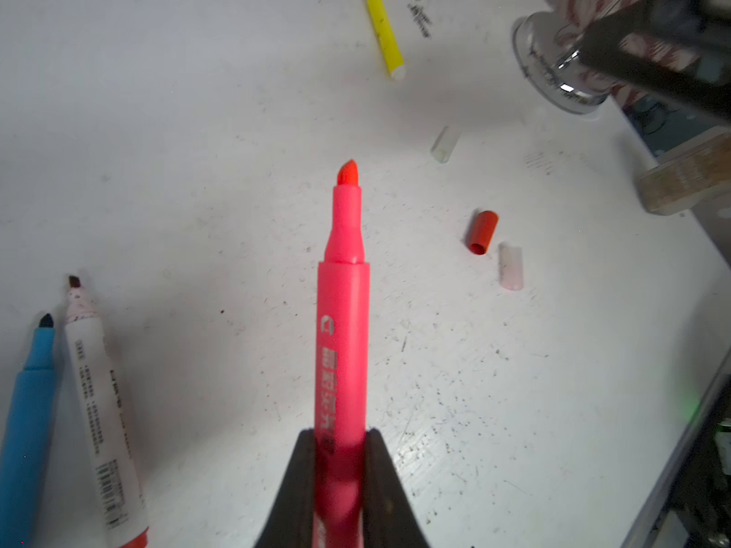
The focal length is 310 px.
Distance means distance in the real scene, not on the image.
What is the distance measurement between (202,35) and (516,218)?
0.323m

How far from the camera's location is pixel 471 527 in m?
0.214

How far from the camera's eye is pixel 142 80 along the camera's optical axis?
0.674ft

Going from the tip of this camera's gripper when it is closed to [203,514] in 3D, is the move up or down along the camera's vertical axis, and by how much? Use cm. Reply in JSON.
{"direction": "down", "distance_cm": 6.9}

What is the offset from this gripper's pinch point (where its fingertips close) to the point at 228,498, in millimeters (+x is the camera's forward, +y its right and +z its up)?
(66, -65, -65)

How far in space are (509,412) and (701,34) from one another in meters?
0.225

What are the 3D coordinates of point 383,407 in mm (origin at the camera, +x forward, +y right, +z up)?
(212, 11, -84)

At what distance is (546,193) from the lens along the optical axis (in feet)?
1.161

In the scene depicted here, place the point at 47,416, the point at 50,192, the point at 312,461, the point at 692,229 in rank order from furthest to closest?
the point at 692,229, the point at 50,192, the point at 47,416, the point at 312,461

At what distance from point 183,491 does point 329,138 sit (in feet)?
0.808

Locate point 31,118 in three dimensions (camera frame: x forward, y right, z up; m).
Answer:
(0.170, -0.207, 0.090)

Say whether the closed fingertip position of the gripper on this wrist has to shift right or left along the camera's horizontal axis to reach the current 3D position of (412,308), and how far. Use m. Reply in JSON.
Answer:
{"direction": "right", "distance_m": 0.044}

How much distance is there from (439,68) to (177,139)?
0.932 feet

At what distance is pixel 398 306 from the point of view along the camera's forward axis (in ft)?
0.783

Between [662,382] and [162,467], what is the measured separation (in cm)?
43.9

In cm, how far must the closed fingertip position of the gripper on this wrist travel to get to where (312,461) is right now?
2.0

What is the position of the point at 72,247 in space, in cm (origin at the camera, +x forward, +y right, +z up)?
(16.2, -16.9, 1.4)

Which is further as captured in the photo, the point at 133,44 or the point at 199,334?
the point at 133,44

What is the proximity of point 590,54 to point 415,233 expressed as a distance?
0.145 meters

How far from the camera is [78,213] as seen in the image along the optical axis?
0.549ft

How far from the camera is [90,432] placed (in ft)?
0.439

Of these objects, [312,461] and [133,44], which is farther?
[133,44]

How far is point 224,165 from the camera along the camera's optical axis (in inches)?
8.39

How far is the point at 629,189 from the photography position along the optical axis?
42.5cm

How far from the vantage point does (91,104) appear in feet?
0.612

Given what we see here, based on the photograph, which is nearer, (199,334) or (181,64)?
(199,334)

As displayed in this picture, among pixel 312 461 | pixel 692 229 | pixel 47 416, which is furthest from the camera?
pixel 692 229
